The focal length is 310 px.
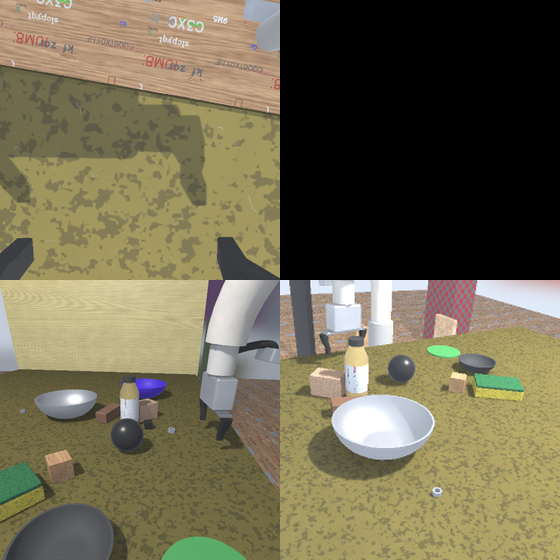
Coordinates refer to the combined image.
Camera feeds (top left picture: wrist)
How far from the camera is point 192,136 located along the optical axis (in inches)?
6.72

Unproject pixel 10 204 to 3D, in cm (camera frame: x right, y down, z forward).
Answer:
(-7.4, 3.7, 18.9)

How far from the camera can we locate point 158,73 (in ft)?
2.887

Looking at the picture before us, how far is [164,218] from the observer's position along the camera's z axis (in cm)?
18.1

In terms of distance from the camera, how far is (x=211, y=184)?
0.175m

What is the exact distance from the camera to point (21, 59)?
0.912 meters

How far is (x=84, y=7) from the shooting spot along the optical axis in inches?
34.16

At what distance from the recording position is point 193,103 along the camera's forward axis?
0.552ft

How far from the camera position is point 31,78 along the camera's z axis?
0.569 ft

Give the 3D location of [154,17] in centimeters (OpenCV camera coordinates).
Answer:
(4.2, -33.9, 85.3)

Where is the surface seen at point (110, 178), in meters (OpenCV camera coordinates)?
(-0.016, 0.022, 0.180)

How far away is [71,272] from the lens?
7.61 inches

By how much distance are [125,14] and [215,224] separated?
2.599 ft
